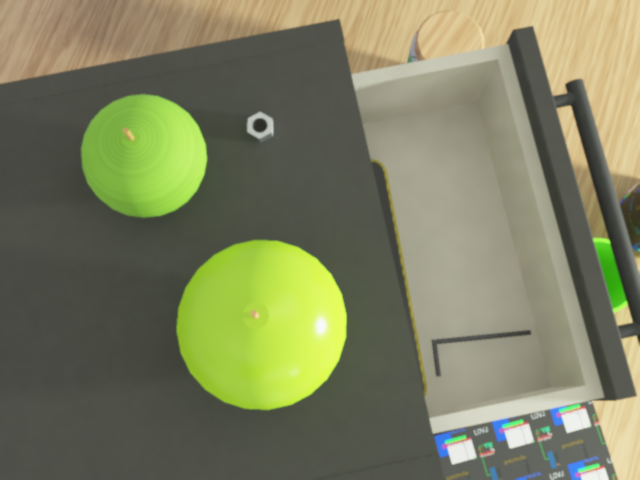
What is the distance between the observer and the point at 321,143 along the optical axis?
41.7 cm

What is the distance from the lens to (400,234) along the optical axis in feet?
1.653

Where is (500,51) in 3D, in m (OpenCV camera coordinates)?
(0.105, -0.110, 0.458)

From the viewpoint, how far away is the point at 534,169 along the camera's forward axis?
0.444m

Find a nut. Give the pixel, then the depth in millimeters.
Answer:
[256, 120], 415 millimeters

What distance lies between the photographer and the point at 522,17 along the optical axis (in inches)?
34.26

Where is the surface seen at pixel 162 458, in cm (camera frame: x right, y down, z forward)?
(-7.7, 10.7, 38.4)

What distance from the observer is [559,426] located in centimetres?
75.8

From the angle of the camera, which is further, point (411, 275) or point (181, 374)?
point (411, 275)

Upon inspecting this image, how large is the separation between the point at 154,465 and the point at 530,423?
47.5 cm

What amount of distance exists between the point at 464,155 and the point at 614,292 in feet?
1.096

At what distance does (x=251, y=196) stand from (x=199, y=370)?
0.353 feet

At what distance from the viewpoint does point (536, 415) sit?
0.760m

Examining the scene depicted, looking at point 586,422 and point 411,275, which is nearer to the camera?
point 411,275

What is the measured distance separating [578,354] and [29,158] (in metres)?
0.311

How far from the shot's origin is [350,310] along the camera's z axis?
39.8cm

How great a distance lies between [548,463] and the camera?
0.751 metres

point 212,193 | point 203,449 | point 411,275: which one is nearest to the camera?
point 203,449
